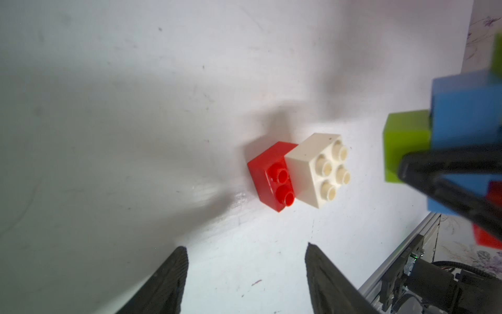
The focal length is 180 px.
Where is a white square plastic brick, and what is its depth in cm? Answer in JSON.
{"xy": [318, 171], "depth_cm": 9.5}
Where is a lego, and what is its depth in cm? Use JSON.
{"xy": [267, 167], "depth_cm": 10.1}
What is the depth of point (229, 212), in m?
0.114
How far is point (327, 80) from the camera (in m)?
0.142
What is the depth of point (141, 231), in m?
0.088
